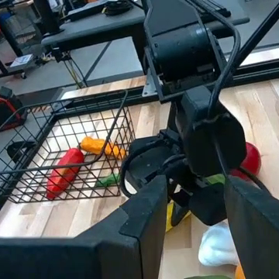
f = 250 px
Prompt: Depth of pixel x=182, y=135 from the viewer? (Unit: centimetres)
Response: It's about 23.4 cm away.

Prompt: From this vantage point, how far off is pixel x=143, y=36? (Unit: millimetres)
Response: Looks like 950 mm.

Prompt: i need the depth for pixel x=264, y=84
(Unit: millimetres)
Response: Approximately 612 mm.

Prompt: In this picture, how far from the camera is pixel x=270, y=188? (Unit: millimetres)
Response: Close to 387 mm.

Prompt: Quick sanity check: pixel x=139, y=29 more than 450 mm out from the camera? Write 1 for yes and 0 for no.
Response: 1

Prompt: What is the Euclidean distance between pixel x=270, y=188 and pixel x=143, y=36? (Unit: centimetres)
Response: approx 75.9 cm

